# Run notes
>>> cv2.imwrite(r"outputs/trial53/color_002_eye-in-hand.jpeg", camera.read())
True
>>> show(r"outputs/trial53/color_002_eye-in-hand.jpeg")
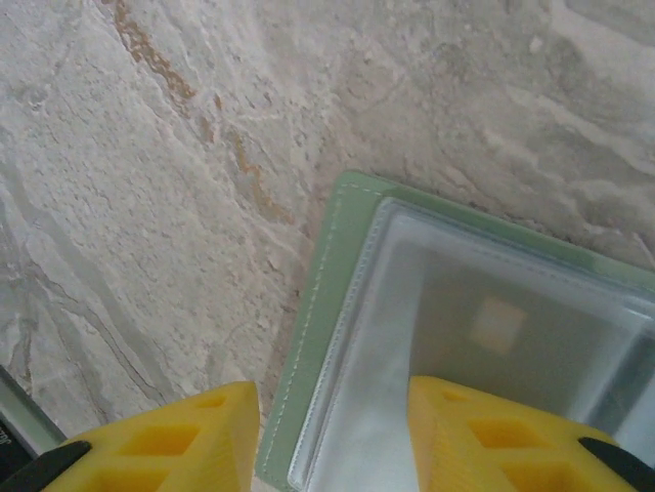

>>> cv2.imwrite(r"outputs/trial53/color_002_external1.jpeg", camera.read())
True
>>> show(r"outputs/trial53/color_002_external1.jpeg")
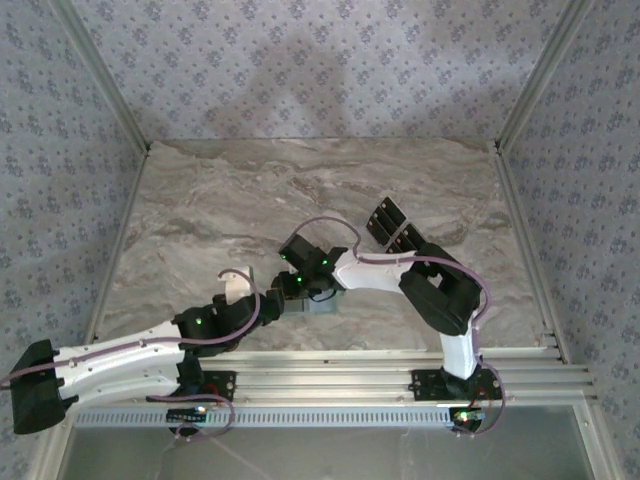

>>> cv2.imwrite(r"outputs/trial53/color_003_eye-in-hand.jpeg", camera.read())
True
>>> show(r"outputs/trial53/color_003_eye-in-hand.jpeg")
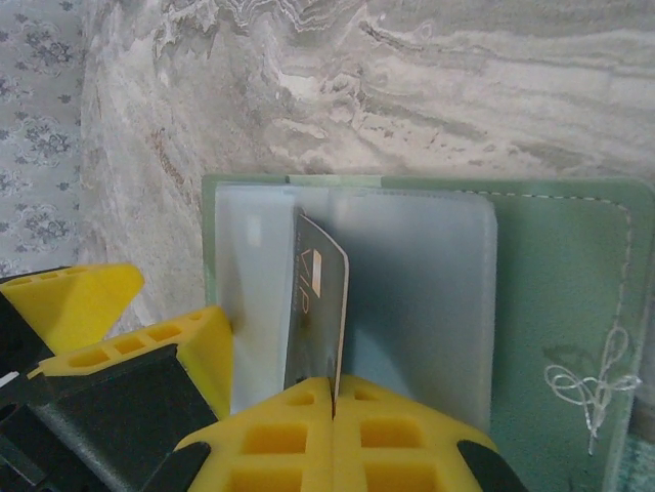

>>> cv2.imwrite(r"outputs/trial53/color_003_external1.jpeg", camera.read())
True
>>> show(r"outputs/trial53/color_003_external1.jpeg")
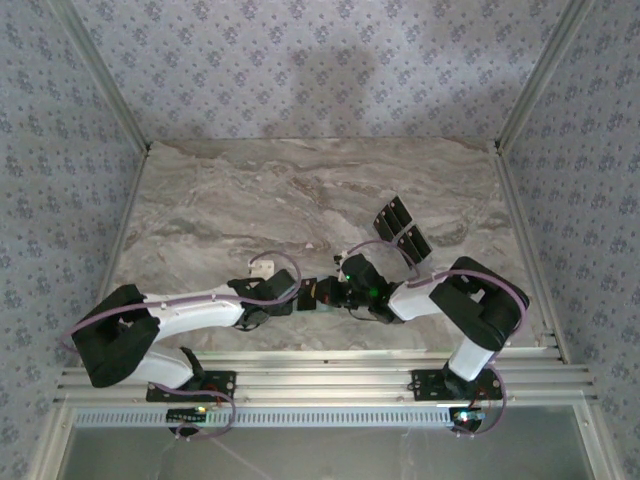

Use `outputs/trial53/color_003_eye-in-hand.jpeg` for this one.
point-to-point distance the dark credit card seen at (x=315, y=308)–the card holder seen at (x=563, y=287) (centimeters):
5.9
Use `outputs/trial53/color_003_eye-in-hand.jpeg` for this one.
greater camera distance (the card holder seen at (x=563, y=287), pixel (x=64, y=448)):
pixel (x=64, y=448)
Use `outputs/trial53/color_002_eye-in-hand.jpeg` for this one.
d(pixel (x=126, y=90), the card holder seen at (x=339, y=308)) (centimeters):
11.3
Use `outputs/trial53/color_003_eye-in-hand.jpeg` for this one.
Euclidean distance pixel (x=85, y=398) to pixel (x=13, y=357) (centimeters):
12.6
